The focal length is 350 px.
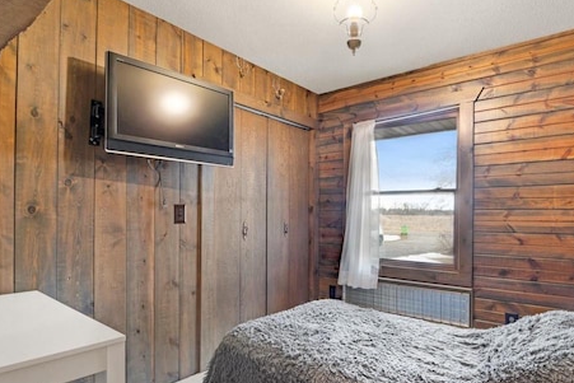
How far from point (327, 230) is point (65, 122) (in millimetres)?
2372

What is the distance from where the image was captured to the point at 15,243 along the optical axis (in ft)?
6.22

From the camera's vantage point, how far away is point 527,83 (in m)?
2.50

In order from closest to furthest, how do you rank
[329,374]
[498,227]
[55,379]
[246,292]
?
[55,379] → [329,374] → [498,227] → [246,292]

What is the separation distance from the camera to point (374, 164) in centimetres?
325

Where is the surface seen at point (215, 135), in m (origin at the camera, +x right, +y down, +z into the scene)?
(-0.48, -0.38, 2.56)

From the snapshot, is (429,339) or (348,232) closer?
(429,339)

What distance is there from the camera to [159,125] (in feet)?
7.42

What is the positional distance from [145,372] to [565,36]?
3.64 meters

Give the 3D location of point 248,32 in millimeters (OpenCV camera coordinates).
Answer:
(-253, -1111, 2605)

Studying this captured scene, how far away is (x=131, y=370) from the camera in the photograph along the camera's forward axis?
224 cm

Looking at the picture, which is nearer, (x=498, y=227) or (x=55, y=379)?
(x=55, y=379)

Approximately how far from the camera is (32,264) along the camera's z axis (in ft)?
6.36

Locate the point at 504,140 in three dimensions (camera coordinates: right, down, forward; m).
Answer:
(1.66, -0.38, 2.57)

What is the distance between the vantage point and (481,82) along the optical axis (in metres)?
2.72

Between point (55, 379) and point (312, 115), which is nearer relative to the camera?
point (55, 379)

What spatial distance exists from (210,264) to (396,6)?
85.7 inches

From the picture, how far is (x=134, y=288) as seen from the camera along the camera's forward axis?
2.30 meters

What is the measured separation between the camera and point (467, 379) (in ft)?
3.78

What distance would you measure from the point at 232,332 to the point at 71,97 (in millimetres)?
1579

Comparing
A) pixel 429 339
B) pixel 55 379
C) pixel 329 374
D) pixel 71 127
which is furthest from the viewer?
pixel 71 127

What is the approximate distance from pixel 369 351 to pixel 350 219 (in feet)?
6.27

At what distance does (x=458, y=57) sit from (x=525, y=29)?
0.52 metres
